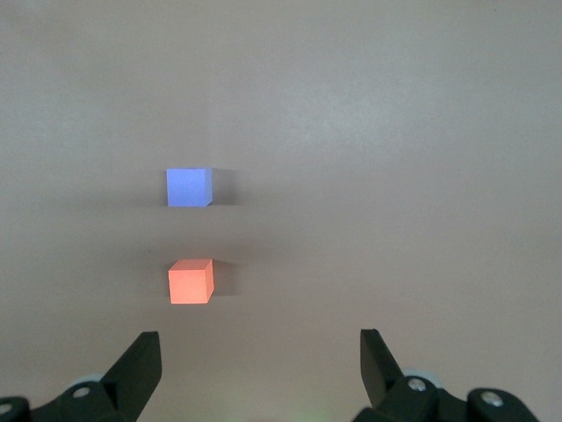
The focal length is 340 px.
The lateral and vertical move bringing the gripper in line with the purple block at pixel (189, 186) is 13.4cm left and 5.6cm up.
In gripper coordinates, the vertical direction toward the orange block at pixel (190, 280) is down.
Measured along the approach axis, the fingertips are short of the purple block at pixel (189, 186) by 38.4cm.
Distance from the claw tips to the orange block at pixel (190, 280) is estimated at 43.1cm.
